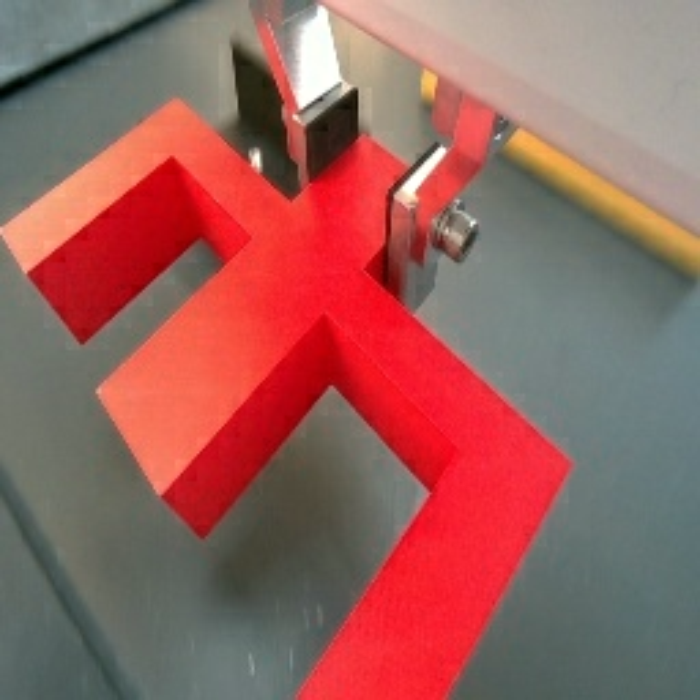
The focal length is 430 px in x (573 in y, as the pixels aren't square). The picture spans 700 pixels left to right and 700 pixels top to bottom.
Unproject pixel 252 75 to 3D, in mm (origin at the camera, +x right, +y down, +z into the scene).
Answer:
(-61, -141, 291)

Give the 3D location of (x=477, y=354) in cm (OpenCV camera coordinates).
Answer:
(7.9, 0.2, 25.1)

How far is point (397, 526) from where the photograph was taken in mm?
204

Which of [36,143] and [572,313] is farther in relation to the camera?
[36,143]

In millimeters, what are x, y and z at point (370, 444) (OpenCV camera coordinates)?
(15, 37, 222)

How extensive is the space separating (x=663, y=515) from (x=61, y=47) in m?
0.481

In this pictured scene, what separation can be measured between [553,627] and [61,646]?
205 millimetres

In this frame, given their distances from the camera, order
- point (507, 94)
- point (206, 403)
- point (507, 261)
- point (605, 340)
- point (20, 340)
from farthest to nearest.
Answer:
point (507, 261), point (605, 340), point (20, 340), point (206, 403), point (507, 94)

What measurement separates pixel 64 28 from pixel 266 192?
32.5 cm

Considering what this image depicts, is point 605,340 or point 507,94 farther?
point 605,340

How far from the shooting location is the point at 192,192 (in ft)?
0.520

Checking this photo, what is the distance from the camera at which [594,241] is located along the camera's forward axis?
0.981 ft

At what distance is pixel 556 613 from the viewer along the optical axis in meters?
0.191

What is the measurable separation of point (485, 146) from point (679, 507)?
200 millimetres

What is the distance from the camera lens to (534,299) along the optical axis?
0.272 m

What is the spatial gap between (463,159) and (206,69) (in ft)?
1.059

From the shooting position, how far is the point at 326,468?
21.5 centimetres

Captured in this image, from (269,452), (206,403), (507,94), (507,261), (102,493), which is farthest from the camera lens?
(507,261)

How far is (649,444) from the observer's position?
0.231 meters

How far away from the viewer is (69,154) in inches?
12.08

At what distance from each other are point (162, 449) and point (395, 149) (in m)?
0.275

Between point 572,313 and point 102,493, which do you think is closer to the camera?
point 102,493

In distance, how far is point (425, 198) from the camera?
116 millimetres
